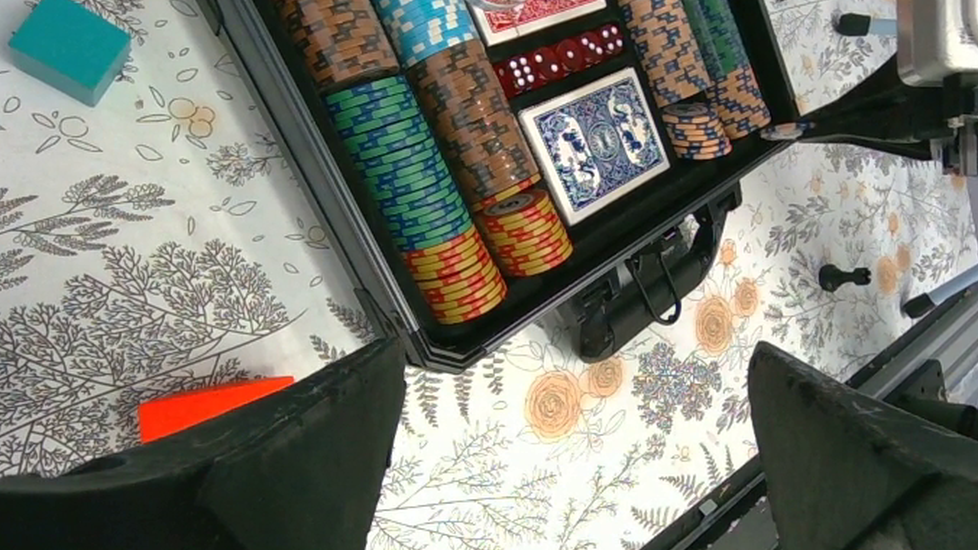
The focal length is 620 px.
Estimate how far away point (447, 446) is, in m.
0.316
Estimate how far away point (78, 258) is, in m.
0.229
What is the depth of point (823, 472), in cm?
10.1
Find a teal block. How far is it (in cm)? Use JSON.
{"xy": [67, 47], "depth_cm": 21.1}
